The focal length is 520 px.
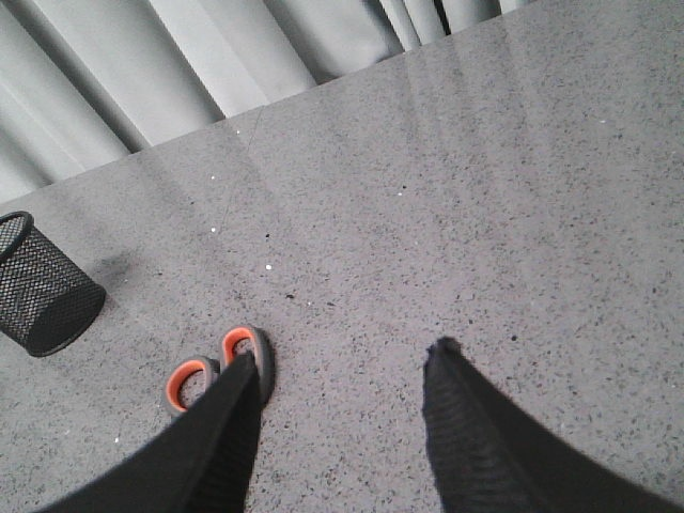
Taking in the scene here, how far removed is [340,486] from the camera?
0.265 metres

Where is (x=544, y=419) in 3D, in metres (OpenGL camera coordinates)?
(0.093, -0.082, -0.248)

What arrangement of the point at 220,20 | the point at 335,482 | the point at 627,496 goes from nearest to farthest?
the point at 627,496, the point at 335,482, the point at 220,20

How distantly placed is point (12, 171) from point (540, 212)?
2.445ft

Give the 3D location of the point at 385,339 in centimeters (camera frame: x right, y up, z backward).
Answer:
(2.4, -5.7, -31.9)

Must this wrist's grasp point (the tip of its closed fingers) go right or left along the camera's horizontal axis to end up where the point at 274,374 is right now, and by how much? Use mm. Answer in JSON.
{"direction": "left", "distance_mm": 47}

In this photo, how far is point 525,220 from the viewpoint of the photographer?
0.341m

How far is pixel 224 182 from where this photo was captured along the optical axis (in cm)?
55.1

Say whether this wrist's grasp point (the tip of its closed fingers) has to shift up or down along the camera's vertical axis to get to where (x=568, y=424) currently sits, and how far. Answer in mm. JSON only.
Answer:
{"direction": "down", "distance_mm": 50}

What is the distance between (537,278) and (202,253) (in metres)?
0.292

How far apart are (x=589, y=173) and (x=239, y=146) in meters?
0.381

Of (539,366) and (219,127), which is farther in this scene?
(219,127)

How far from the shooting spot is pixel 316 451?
28.4cm

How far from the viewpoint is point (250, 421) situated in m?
0.097

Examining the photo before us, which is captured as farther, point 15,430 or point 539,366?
point 15,430

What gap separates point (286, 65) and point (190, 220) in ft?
0.785

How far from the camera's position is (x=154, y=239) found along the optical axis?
0.524m

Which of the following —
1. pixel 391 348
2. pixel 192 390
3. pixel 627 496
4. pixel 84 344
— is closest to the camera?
pixel 627 496

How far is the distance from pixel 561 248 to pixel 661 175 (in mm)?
78

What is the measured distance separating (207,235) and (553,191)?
30.1 centimetres

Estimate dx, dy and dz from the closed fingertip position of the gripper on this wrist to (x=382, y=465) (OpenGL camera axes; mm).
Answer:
(17, -79, -147)

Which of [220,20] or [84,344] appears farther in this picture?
[220,20]

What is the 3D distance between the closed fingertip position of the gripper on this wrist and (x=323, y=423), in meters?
0.191

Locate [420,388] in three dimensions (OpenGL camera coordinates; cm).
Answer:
(4.1, -7.8, -28.6)

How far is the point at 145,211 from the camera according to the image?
1.894 ft

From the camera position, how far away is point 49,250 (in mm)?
443

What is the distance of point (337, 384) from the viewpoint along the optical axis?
31.0 cm
